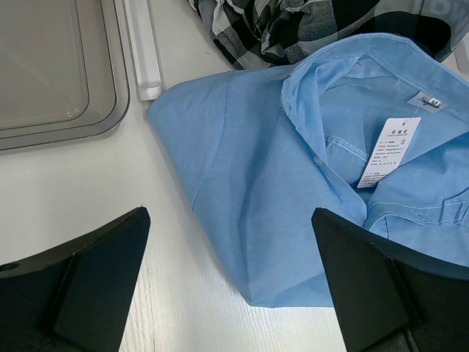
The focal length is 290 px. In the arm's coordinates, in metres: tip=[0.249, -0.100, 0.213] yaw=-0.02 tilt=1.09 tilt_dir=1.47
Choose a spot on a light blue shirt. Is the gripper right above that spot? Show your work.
Light blue shirt: at (267, 146)
Where the gripper would land: (207, 228)
Error right in the image ≈ 0.050 m
Error up in the image ≈ 0.078 m
Image right, in the arm's axes = (cos(yaw), sin(yaw)) = (cos(-0.02), sin(-0.02)) = (1.000, -0.020)
Image up, in the arm's axes = (-sin(yaw), cos(yaw)) = (0.020, 1.000)
Move = error right · image right + error up · image up = 0.050 · (1.000, -0.020) + 0.078 · (0.020, 1.000) = (0.052, 0.077) m
New position = tip + move = (0.249, -0.100) + (0.052, 0.077) = (0.301, -0.023) m
Length of the move = √(0.052² + 0.077²) = 0.093 m
Lined up (within 0.02 m)? 0.093 ≥ 0.02, so no
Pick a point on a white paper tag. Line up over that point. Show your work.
White paper tag: at (398, 131)
Where the gripper would land: (207, 228)
Error right in the image ≈ 0.200 m
Error up in the image ≈ 0.107 m
Image right, in the arm's axes = (cos(yaw), sin(yaw)) = (cos(-0.02), sin(-0.02)) = (1.000, -0.020)
Image up, in the arm's axes = (-sin(yaw), cos(yaw)) = (0.020, 1.000)
Move = error right · image right + error up · image up = 0.200 · (1.000, -0.020) + 0.107 · (0.020, 1.000) = (0.202, 0.103) m
New position = tip + move = (0.249, -0.100) + (0.202, 0.103) = (0.451, 0.003) m
Length of the move = √(0.202² + 0.103²) = 0.227 m
Lined up to begin with (within 0.02 m)? 0.227 ≥ 0.02, so no
